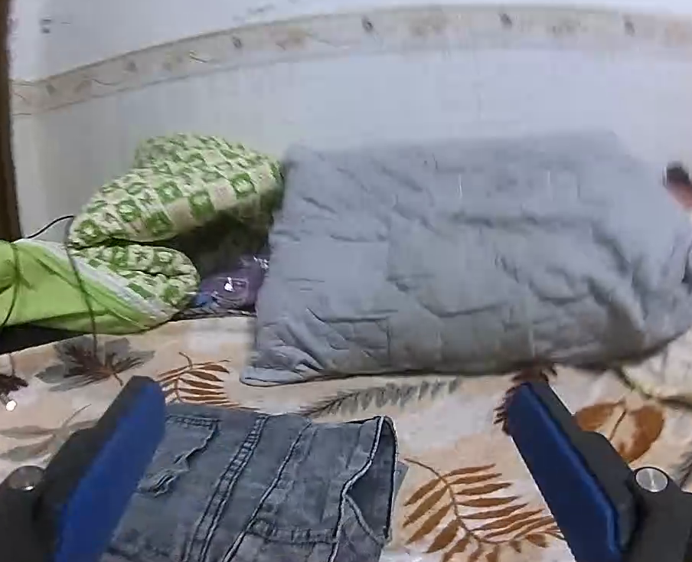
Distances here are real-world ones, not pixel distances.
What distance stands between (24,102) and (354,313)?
3.799 feet

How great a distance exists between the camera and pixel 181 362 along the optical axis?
0.630m

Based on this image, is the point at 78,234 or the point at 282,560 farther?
the point at 78,234

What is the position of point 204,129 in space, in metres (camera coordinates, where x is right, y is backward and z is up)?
(-0.333, -1.027, 0.352)

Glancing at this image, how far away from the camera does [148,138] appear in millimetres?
1054

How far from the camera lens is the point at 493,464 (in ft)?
1.343

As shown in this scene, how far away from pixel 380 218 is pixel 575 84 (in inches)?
23.82

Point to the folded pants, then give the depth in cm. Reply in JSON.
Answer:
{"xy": [264, 512], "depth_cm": 30.4}

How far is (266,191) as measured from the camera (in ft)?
2.521

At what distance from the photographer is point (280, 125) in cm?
99.8

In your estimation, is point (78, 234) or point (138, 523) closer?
point (138, 523)

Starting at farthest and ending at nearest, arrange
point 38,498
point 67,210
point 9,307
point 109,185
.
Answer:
point 67,210
point 109,185
point 9,307
point 38,498

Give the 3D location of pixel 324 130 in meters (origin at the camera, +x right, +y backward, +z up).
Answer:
(-0.045, -0.987, 0.326)

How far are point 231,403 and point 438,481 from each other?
26.4cm

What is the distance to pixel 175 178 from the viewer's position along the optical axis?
0.736m

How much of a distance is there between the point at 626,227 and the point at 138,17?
1.162 m

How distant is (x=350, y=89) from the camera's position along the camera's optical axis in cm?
95.3

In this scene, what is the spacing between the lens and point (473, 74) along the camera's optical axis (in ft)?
2.967
